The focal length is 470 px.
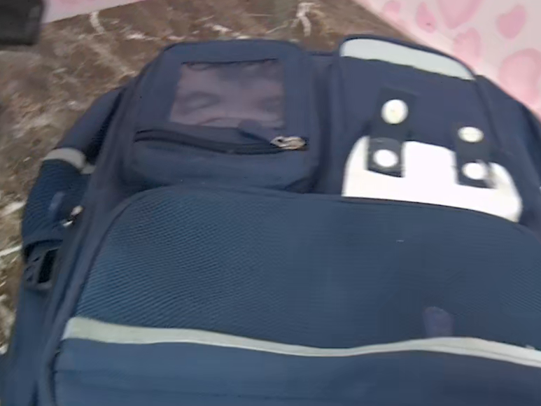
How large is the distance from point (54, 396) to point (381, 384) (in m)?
0.120

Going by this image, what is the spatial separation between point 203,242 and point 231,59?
0.673 ft

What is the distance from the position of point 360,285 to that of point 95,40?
43.4 centimetres

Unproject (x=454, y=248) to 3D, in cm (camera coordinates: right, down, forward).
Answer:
(10.0, 2.3, 24.3)

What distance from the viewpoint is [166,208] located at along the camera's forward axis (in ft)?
0.822

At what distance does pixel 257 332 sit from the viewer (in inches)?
7.64

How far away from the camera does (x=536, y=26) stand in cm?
50.5

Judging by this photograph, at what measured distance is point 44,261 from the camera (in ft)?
0.908

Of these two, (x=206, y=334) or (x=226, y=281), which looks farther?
(x=226, y=281)

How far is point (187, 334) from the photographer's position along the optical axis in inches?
7.59

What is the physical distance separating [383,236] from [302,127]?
0.371ft

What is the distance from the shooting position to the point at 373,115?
335 millimetres

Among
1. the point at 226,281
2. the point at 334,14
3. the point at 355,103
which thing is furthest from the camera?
the point at 334,14

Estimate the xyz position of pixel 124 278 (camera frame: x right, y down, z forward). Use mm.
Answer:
(-63, 32, 214)

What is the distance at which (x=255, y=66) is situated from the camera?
0.388 meters

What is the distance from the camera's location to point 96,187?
0.967 ft

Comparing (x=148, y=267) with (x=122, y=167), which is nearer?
(x=148, y=267)

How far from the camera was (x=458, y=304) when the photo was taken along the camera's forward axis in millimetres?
213

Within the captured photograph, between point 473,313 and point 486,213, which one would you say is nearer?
point 473,313

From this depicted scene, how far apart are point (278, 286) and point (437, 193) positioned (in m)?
0.135

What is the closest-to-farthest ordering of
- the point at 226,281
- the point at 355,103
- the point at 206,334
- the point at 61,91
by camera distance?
the point at 206,334
the point at 226,281
the point at 355,103
the point at 61,91

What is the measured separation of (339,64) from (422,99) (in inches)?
2.73

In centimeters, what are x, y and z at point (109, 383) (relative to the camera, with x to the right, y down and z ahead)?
(-5.8, 6.3, 17.6)
